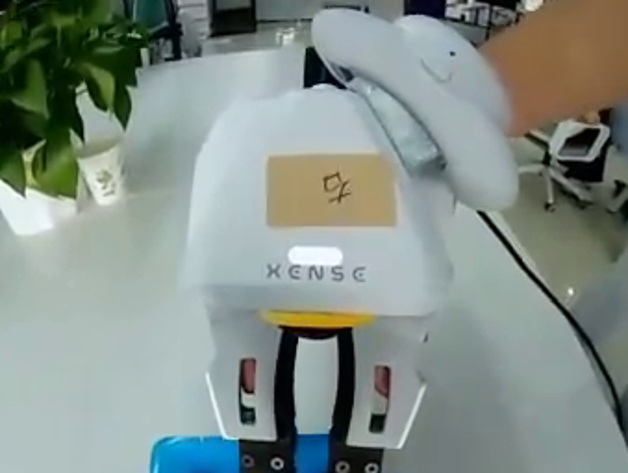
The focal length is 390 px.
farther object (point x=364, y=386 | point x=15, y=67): point x=15, y=67
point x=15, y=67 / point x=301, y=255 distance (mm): 403
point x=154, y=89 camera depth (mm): 1036
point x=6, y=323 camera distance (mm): 320
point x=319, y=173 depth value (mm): 83
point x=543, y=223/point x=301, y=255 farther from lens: point x=543, y=223
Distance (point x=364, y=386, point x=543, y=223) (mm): 2062
